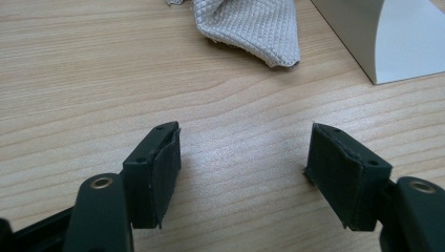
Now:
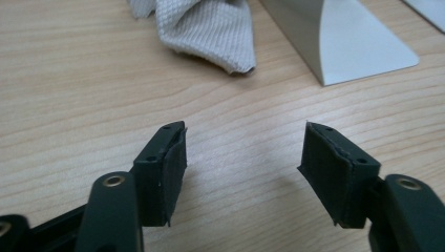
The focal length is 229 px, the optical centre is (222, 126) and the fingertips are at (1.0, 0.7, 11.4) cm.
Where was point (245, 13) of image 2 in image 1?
[288, 1]
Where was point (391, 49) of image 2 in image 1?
out of view
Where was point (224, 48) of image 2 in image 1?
[266, 39]
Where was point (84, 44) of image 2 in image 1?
[117, 31]
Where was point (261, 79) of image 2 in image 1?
[305, 74]
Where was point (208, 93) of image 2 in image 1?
[247, 88]
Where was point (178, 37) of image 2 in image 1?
[217, 25]
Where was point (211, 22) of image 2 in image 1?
[251, 10]
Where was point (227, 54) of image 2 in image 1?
[270, 45]
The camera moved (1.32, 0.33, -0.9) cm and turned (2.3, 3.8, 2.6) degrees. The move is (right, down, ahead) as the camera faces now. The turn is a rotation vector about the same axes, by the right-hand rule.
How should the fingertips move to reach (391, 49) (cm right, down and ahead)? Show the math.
Same point in image 1: out of view, so can't triangulate
Depth by eye ≈ 17.0 cm
Right of the camera ≈ 12.7 cm
Down from the camera ≈ -5.8 cm
Offset = (right, down, depth) - fingertips = (12.7, -5.8, 17.0) - (1.0, 0.7, 11.4) = (11.7, -6.5, 5.6) cm
Would closing now pinch that exact spot? no
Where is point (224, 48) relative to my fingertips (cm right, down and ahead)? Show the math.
Same point in image 1: (266, 39)
Lens distortion: small
Without the rotation = (266, 39) rotated by (-2.3, -3.8, -2.6) degrees = (246, 49)
Disparity in x = 246 - 224 = 22 px
Pixels from centre = 246 - 222 = 24 px
Depth = (focal length × move right - pixels from centre × move ahead) / disparity = (229 × 1.32 - 24 × (-0.9)) / 22 = (302.28 - (-21.6)) / 22 = 323.88 / 22 = 14.7 cm
Right of the camera = (x - centre x) × depth / focal length = (224 - 222) × 14.7 / 229 = 0.1 cm
Down from the camera = (y - centre y) × depth / focal length = (48 - 126) × 14.7 / 229 = -5.0 cm
Offset = (right, down, depth) - fingertips = (0.1, -5.0, 14.7) - (1.0, 0.7, 11.4) = (-0.9, -5.7, 3.3) cm
Would closing now pinch that exact spot? no
